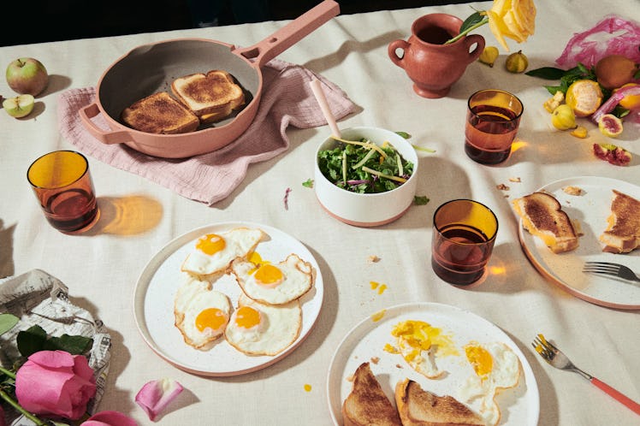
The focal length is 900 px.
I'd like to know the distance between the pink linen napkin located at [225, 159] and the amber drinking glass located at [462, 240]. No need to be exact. 0.4 m
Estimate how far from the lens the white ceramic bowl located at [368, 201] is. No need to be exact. 1.2 m
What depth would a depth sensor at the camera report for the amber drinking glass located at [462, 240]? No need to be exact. 1.2 m
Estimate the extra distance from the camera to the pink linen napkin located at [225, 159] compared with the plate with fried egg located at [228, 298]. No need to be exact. 0.2 m
